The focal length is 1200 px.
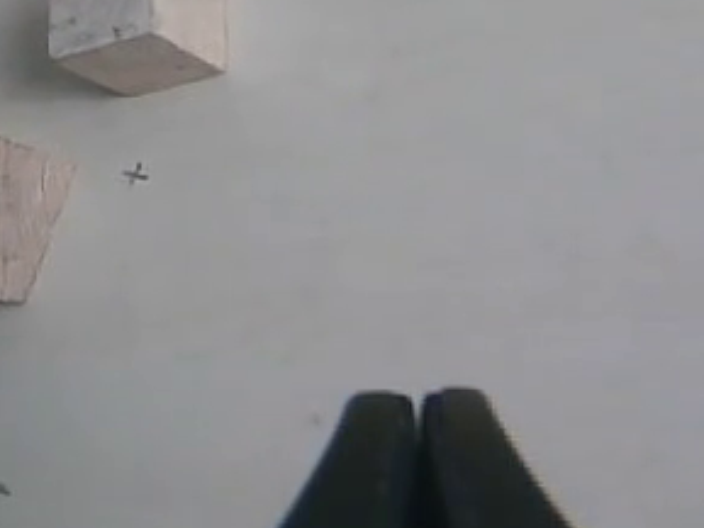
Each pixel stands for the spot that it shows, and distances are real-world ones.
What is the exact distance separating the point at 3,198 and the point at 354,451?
0.299 metres

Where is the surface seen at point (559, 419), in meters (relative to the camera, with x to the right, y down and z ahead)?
(0.053, 0.040, 0.311)

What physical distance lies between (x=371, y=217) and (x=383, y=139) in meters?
0.023

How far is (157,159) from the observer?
0.386 metres

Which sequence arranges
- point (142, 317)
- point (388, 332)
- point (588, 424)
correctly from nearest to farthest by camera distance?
point (588, 424) → point (388, 332) → point (142, 317)

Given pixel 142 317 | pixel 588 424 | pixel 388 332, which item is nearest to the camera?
pixel 588 424

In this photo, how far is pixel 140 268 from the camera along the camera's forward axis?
1.254 feet

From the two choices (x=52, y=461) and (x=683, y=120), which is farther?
(x=52, y=461)

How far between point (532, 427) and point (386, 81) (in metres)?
0.110

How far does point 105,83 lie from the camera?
15.09 inches

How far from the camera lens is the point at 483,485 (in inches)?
3.81

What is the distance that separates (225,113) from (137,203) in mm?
41

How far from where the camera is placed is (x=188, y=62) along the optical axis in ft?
1.208

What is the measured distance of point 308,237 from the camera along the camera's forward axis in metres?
0.355

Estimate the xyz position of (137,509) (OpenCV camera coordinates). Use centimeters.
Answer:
(-6.3, 7.2, 36.6)

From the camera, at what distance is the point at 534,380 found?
31.5 cm

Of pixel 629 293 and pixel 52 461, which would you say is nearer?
pixel 629 293

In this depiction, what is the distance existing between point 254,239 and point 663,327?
127mm

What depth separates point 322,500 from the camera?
96mm

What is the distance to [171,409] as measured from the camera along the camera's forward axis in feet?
1.204

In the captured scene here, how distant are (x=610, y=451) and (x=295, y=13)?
16.5 cm

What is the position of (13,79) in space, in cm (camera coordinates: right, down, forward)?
(-11.8, -6.5, 42.3)
